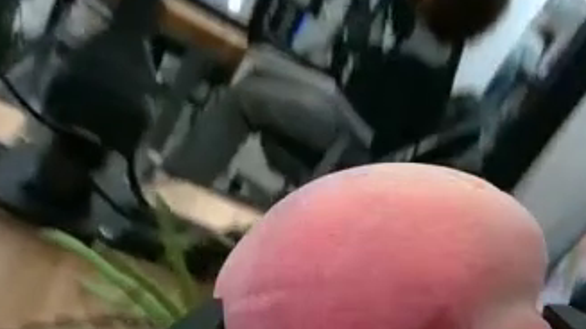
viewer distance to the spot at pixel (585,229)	273 centimeters
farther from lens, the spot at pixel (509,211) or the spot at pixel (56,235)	the spot at pixel (56,235)
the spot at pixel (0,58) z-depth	223 centimeters
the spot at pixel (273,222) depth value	10 centimeters
